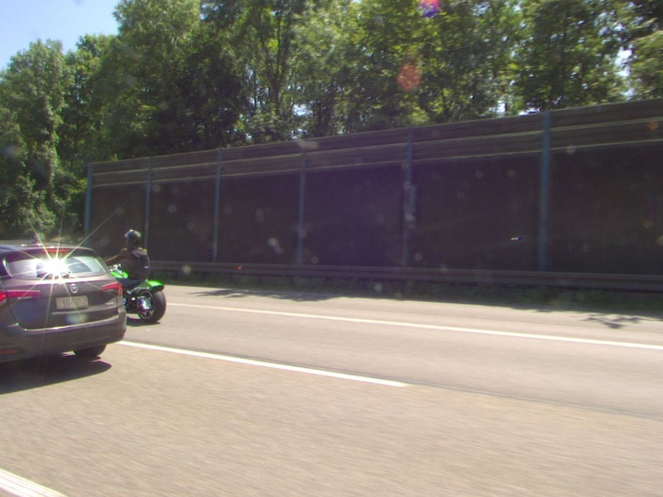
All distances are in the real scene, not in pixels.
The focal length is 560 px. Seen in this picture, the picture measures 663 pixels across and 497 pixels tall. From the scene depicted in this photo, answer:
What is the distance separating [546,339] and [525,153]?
7.43 meters

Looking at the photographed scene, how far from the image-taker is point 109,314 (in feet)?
20.8

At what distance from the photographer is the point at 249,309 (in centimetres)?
1245

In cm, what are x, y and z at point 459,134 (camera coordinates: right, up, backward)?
(369, 314, -1586)

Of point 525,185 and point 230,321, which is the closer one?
point 230,321

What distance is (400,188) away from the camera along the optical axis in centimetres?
1686

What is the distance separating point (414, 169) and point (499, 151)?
2.58 m

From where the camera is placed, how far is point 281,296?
609 inches

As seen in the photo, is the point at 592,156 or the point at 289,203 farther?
the point at 289,203

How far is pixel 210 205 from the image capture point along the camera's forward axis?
70.4ft

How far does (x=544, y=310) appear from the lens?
12215 mm

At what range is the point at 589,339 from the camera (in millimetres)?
8623

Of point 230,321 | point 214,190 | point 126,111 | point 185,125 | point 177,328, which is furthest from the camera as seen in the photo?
point 185,125

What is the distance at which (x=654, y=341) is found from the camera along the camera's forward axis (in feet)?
27.7

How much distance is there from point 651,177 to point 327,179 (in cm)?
945

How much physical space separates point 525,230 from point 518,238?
10.9 inches

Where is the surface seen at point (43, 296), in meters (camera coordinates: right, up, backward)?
(-2.89, -0.47, -5.83)

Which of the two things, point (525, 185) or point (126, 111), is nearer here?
point (525, 185)

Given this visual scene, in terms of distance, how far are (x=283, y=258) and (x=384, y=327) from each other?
390 inches

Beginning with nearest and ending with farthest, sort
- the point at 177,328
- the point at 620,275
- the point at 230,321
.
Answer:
the point at 177,328 < the point at 230,321 < the point at 620,275

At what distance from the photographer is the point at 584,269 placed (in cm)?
1383

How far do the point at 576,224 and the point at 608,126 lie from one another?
8.11 ft

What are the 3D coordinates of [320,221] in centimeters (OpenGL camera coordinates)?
(-32, 85, -1849)
